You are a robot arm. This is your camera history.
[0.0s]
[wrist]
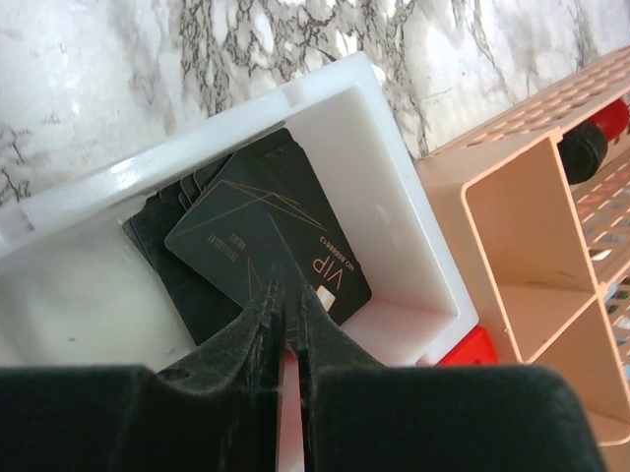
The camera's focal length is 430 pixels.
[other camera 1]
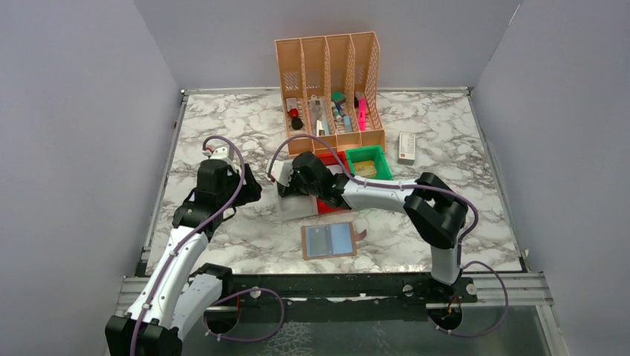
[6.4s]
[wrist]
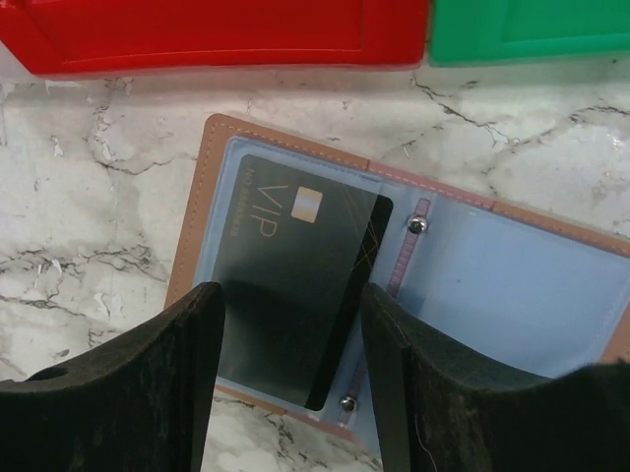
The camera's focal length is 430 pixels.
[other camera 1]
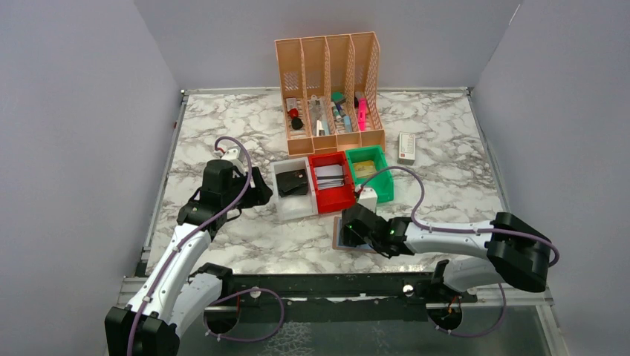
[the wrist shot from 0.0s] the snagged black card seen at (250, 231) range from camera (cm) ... 18
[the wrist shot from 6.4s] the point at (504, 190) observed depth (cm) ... 14
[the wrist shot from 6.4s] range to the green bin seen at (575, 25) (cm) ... 10
